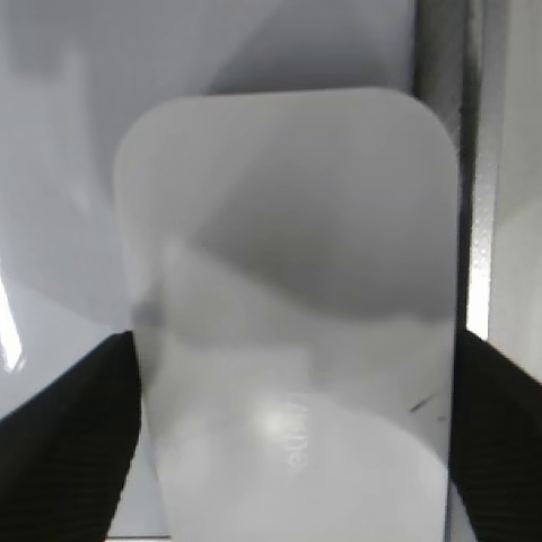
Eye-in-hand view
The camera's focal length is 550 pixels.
offset from gripper axis to the eraser (inches) = right: 0.0 / up: 0.8
estimated depth of the eraser (inches) = 4.2
